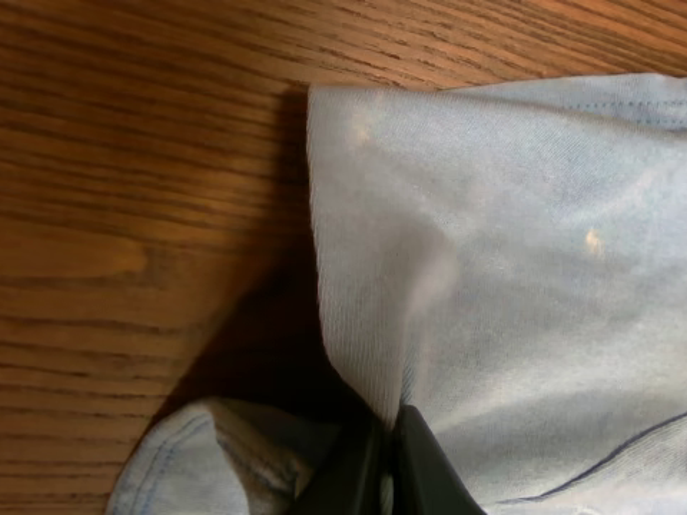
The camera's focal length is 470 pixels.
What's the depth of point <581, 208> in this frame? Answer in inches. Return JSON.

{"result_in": 5.8}

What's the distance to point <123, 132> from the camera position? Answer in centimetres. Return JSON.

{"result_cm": 12.6}

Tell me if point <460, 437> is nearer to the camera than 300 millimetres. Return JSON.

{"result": true}

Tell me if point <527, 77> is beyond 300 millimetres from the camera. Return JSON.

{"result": false}

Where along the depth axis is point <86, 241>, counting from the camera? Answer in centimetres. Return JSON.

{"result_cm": 13.2}

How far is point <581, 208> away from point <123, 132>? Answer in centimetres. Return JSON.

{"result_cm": 13.8}

